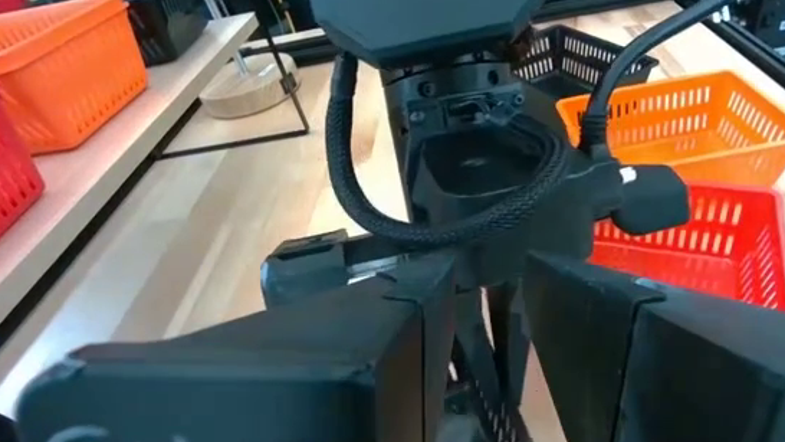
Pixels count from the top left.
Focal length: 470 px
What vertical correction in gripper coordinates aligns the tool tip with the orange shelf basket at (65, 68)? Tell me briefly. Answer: It's 3.3 cm up.
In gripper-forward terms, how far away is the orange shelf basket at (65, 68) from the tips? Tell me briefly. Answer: I'd say 18.3 cm.
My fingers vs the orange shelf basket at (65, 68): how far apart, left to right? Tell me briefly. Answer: 23.7 cm to the left or so.
